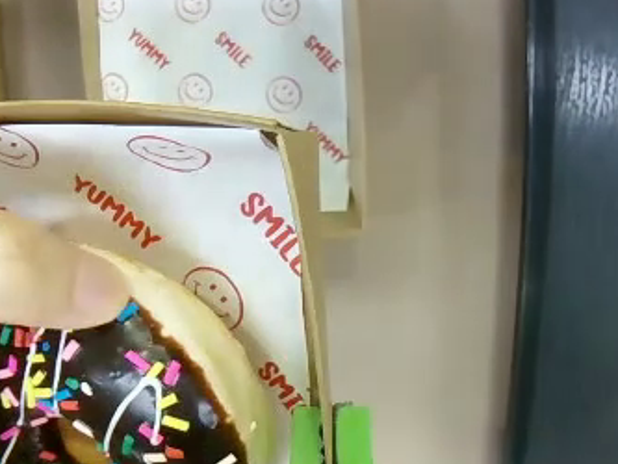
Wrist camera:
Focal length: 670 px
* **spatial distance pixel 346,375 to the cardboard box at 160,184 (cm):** 26.2
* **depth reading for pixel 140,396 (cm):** 14.2
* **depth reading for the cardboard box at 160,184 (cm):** 13.9
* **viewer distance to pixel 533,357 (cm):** 34.9
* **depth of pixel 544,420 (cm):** 36.4
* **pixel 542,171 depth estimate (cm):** 31.6
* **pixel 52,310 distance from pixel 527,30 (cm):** 24.0
